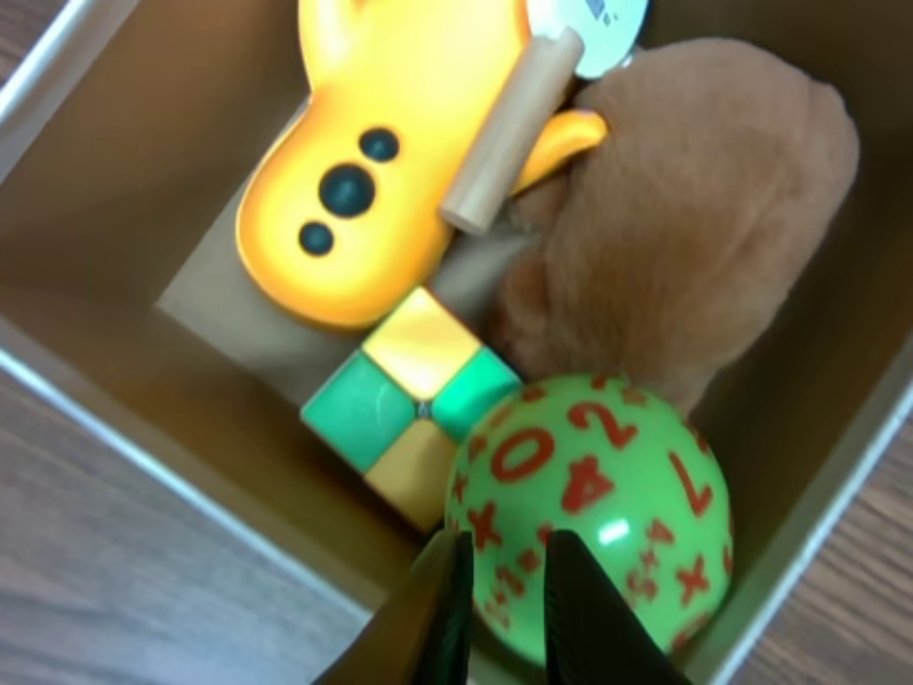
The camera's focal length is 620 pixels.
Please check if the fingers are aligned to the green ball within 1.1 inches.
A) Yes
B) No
A
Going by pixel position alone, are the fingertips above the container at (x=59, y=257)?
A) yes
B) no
B
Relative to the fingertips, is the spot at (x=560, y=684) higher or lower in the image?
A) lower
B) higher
A
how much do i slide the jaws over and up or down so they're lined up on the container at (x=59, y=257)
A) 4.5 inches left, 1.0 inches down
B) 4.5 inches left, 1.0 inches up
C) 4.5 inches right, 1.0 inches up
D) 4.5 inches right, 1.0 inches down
B
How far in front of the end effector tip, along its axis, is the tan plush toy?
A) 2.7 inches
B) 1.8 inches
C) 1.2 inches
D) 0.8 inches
A
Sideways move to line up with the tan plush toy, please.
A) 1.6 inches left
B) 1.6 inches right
B
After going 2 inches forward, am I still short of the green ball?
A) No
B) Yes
A
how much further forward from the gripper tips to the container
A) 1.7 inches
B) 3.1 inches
B
